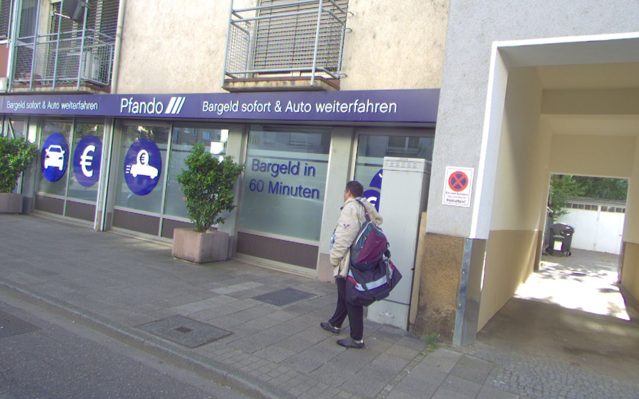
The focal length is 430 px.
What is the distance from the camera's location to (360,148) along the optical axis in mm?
7092

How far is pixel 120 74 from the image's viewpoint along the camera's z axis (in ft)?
32.7

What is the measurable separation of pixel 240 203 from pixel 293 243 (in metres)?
1.39

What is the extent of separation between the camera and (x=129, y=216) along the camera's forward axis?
967 cm

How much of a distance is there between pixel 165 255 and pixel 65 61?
534cm

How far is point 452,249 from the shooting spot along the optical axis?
451 cm

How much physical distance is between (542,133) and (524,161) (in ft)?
10.4

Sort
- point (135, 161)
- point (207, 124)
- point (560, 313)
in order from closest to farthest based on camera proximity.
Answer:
point (560, 313), point (207, 124), point (135, 161)

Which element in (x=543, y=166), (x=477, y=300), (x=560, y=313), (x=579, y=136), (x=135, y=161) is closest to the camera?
(x=477, y=300)

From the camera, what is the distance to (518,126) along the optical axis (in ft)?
20.7

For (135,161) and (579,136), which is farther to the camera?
(579,136)

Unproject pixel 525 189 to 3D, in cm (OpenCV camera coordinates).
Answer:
(384, -18, 787)

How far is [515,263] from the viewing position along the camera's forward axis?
769 cm

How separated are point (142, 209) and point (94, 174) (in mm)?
1897

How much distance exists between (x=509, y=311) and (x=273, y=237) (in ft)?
13.3

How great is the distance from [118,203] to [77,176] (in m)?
1.59

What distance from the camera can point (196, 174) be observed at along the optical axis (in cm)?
744

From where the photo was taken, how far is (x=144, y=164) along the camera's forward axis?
9.52 meters

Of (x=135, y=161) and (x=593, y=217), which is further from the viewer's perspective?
(x=593, y=217)

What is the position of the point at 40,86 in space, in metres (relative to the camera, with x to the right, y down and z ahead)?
(-6.91, -2.68, 11.24)

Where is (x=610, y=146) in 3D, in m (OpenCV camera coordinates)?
(8.61, -1.50, 12.37)

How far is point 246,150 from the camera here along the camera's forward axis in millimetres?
8060
